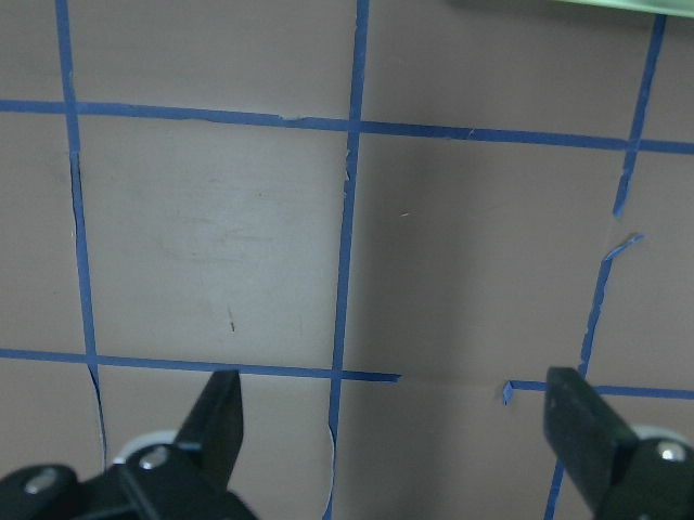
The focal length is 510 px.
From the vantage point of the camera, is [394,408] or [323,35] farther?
[394,408]

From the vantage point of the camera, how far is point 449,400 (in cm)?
50.4

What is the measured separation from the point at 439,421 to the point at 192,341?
256 mm

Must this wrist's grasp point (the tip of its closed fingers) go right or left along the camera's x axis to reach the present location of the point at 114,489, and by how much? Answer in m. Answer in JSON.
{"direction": "left", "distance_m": 0.057}

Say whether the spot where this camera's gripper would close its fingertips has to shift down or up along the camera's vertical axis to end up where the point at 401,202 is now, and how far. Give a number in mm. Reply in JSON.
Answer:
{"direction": "up", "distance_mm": 88}

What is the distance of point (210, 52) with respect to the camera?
1.348 feet

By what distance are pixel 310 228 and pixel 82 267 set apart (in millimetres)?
213

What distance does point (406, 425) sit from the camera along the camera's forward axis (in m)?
0.513

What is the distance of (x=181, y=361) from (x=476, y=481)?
1.074 ft

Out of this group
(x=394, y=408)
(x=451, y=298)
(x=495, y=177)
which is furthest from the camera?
(x=394, y=408)

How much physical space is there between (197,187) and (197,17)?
0.448ft

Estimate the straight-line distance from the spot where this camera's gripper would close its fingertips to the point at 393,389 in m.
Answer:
0.354

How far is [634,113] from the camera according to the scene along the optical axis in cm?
42.4

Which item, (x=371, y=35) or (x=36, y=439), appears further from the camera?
(x=36, y=439)

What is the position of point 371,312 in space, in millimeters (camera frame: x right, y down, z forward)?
(15, 51, 476)

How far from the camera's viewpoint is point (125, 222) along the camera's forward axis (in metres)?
0.450

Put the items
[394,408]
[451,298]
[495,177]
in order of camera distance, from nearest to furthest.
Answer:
[495,177] → [451,298] → [394,408]

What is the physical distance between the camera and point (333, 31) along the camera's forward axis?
40.7 centimetres

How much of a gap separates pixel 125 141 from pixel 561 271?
40.1 centimetres

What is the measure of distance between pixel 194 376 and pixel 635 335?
1.400ft

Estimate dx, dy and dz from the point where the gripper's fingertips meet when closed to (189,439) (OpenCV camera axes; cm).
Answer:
(-4.7, 0.0, -5.0)

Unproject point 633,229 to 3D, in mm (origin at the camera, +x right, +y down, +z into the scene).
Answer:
(249, -26, 453)

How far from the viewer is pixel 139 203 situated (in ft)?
1.462

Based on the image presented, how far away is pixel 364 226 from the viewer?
17.81 inches

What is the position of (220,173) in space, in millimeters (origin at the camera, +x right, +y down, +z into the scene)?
(-116, -73, 438)

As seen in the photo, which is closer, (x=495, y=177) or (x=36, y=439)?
(x=495, y=177)

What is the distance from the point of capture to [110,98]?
0.421 metres
